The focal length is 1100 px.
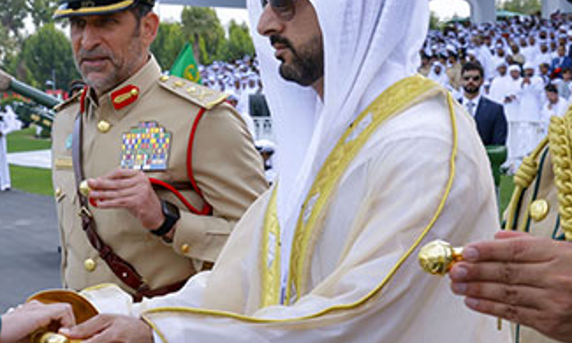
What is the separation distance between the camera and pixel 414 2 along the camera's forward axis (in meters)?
2.74

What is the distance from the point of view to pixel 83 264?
3.96 meters

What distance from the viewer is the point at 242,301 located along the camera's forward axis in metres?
2.82

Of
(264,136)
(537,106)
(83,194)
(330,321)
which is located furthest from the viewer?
(264,136)

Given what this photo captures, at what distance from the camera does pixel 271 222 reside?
9.18ft

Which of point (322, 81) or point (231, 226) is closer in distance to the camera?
point (322, 81)

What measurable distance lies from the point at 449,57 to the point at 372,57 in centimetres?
2599

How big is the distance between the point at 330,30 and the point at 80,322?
3.14 feet

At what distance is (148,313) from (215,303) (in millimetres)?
435

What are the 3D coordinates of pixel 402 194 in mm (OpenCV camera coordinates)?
(242, 47, 2374)

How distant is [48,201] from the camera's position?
755 inches

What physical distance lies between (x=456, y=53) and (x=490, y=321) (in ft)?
88.0

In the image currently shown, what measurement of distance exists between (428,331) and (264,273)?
0.48 m

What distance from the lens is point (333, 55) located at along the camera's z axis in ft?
8.81

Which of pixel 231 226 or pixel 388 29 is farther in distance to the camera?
pixel 231 226

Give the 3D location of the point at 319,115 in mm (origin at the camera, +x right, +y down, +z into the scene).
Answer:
(86, -148, 2912)

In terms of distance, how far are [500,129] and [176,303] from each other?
8184 mm

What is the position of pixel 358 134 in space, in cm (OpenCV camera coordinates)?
(17, -9, 260)

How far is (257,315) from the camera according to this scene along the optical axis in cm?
233

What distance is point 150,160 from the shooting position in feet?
13.1

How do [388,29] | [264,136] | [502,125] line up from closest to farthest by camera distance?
[388,29] < [502,125] < [264,136]

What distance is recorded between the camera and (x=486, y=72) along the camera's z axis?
91.0 feet

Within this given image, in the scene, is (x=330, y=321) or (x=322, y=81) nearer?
(x=330, y=321)
